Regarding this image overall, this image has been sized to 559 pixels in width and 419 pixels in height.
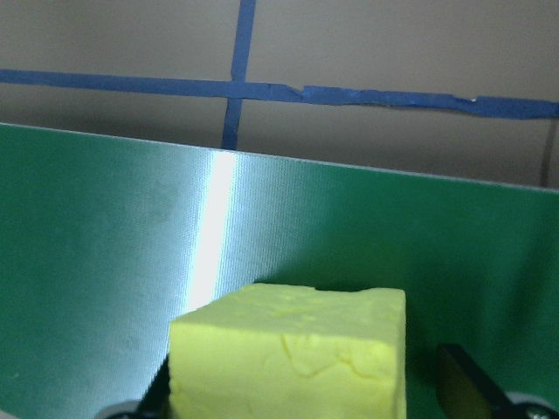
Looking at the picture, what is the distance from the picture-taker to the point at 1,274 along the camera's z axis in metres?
0.21

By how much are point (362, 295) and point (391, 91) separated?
0.12 m

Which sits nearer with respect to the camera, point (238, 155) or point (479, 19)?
point (238, 155)

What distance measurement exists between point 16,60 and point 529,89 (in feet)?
1.12

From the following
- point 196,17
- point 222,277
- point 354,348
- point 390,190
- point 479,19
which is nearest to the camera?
point 354,348

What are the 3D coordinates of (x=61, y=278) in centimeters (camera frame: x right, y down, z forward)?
(-11.0, 3.5, 20.1)

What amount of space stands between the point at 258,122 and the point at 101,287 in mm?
123

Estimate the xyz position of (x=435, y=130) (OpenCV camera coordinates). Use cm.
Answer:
(7.8, -4.0, 20.8)

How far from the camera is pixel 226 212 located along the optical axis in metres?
0.17

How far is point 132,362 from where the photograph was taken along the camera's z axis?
0.18 metres

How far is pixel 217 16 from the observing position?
24.6 cm

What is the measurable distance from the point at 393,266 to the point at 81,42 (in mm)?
263

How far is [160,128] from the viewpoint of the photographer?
0.26 m

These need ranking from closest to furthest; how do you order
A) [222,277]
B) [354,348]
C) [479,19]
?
[354,348] → [222,277] → [479,19]

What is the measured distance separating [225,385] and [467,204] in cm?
9.9

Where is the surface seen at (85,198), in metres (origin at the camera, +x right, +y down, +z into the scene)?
(-0.096, -0.005, 0.195)

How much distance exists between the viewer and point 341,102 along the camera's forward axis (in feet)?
0.73

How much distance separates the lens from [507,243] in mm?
137

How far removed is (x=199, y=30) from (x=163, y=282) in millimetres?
159

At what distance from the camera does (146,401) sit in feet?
0.37

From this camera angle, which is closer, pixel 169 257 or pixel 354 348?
pixel 354 348

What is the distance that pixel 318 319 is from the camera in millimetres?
116
